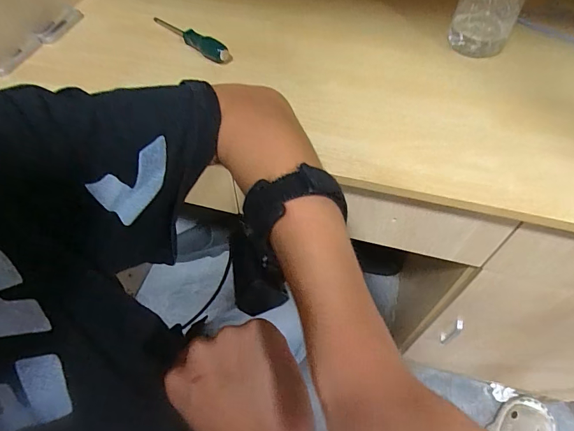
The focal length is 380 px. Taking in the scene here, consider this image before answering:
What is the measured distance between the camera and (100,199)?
0.837 feet

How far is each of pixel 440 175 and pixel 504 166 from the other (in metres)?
0.086

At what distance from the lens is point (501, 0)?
0.548 m

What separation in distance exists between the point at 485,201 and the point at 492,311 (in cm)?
32.0

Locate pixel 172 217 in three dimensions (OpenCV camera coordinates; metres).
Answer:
(-0.097, 0.002, 0.322)

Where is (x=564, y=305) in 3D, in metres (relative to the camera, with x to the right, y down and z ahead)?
(0.433, 0.139, 0.591)

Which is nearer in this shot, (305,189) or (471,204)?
(305,189)

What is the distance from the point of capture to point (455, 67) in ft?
1.948

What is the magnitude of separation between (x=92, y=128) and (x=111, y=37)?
1.714 ft

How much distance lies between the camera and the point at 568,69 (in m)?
0.586

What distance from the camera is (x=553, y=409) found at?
98.4 cm

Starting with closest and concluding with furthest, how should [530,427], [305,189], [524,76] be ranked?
[305,189] → [524,76] → [530,427]

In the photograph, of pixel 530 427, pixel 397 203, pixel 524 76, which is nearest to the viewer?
pixel 397 203

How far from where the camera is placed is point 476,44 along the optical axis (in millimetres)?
602

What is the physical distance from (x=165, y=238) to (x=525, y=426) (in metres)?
0.991

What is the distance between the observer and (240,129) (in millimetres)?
284

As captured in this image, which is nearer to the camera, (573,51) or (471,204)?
(471,204)

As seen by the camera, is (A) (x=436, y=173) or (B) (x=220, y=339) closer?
(B) (x=220, y=339)

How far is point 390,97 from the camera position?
54.9 centimetres

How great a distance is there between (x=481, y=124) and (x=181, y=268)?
0.953 metres

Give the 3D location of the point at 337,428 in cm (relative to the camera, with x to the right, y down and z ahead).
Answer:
(2.2, 9.3, 16.6)

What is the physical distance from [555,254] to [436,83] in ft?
0.965

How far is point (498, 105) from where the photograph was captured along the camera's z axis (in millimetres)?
540
